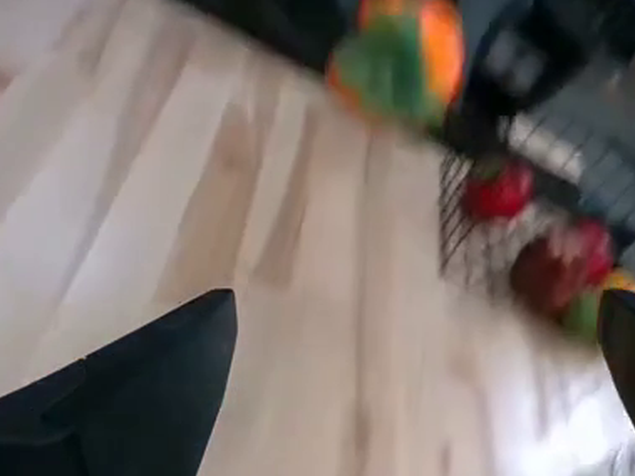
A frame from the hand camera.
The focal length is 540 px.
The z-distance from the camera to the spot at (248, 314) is 0.365 m.
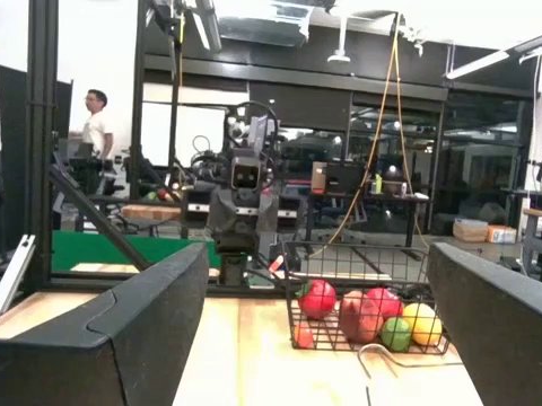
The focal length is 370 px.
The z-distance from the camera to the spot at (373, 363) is 0.524 m.
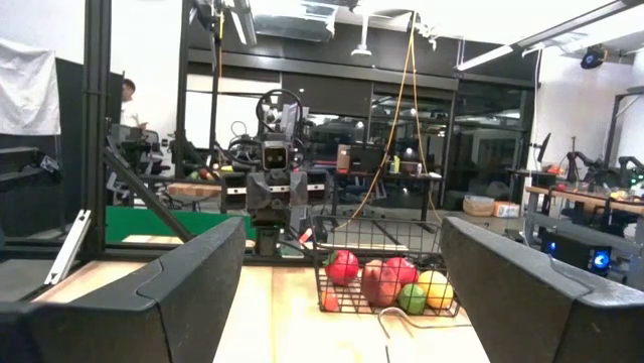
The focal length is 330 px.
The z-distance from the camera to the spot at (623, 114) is 3.775 m.
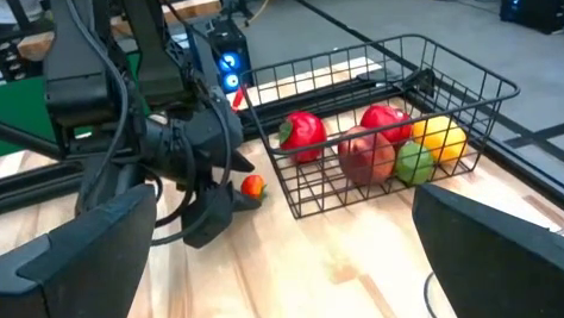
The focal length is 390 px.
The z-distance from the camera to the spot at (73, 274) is 0.065 m.
